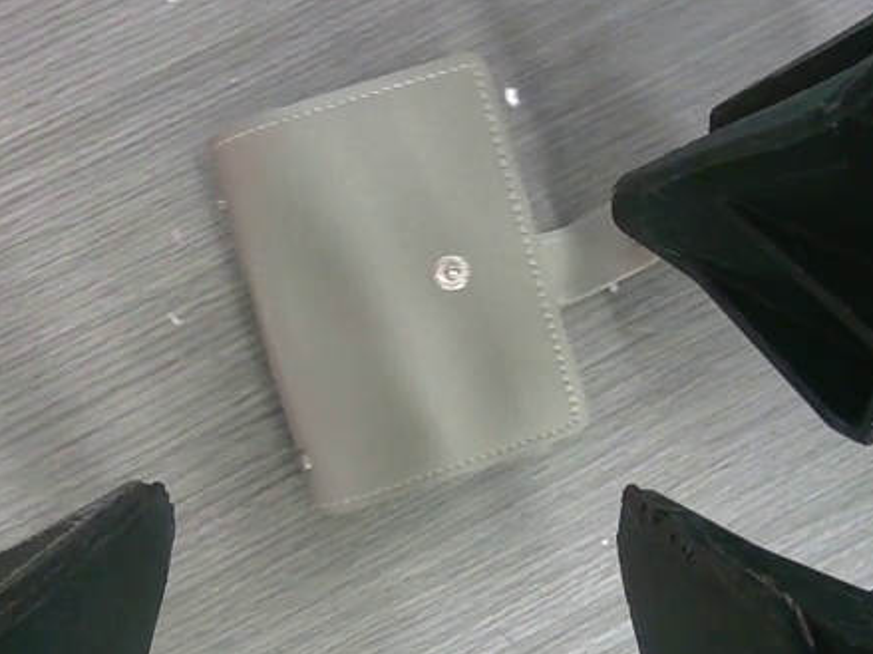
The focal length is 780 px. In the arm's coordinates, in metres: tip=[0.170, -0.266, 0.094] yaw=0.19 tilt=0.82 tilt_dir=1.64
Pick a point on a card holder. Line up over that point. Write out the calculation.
Card holder: pixel (406, 283)
Where the gripper would land: (367, 466)
Error right in the image: about 0.010 m
Error up in the image: about 0.048 m
Image right, in the arm's axes = (cos(yaw), sin(yaw)) = (cos(0.19), sin(0.19)) = (0.982, 0.189)
Image up, in the arm's axes = (-sin(yaw), cos(yaw)) = (-0.189, 0.982)
Move = error right * image right + error up * image up = 0.010 * (0.982, 0.189) + 0.048 * (-0.189, 0.982) = (0.001, 0.049) m
Target = tip + move = (0.170, -0.266) + (0.001, 0.049) = (0.171, -0.217) m
Length of the move = sqrt(0.001^2 + 0.049^2) = 0.049 m
Lined up to begin with (within 0.02 m)? 0.049 >= 0.02, so no
